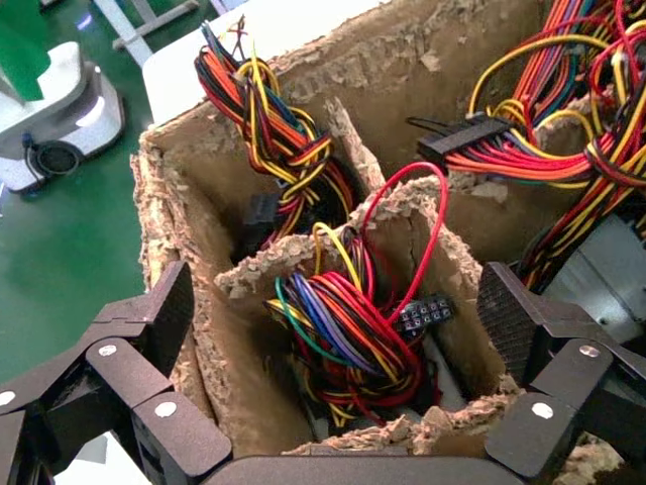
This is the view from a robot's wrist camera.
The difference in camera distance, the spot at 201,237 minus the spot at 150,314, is 10.1 centimeters.
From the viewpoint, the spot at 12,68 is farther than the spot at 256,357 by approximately 97.7 centimeters.
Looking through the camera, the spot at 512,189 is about 19.0 centimeters away.
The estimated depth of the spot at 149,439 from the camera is 7.6 centimeters.
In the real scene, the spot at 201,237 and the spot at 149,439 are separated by 14.6 centimeters, point to point.
